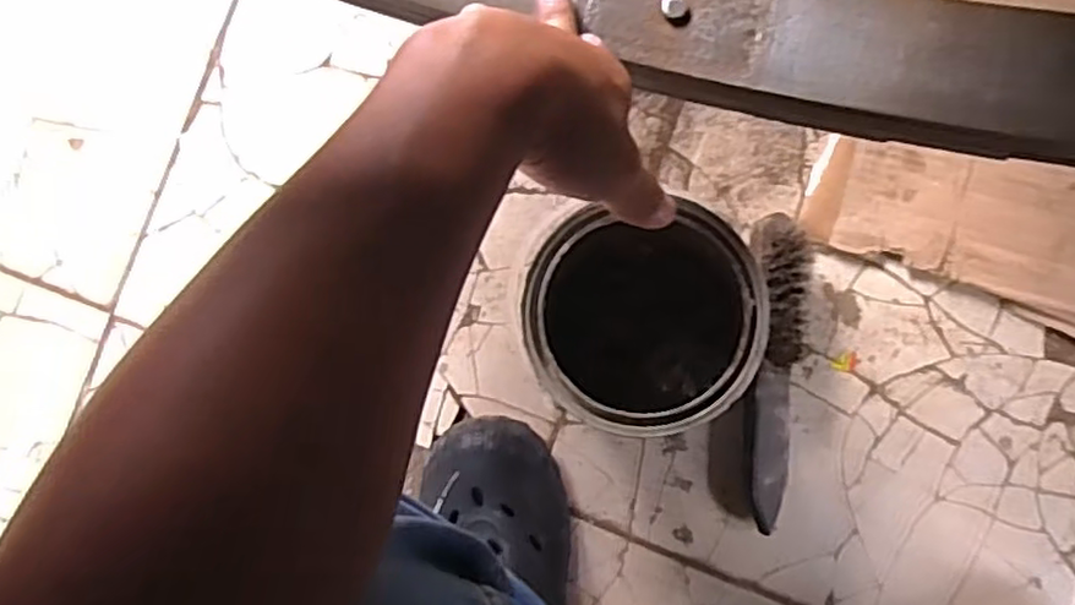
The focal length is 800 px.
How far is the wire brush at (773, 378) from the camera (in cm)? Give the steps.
Opposite edges: (779, 212), (771, 534)
Real size across the line of sight: about 24.5 cm
Size in the image = sqrt((779 - 771)^2 + (534 - 212)^2) = 322 px
Distance from the camera = focal length * real size / size in the image = 800 * 24.5 / 322 = 60.9 cm
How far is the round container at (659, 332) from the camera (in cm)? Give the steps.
Opposite edges: (518, 316), (770, 316)
Real size across the line of sight: about 18.0 cm
Size in the image = 770 - 518 = 252 px
Distance from the camera = focal length * real size / size in the image = 800 * 18.0 / 252 = 57.1 cm
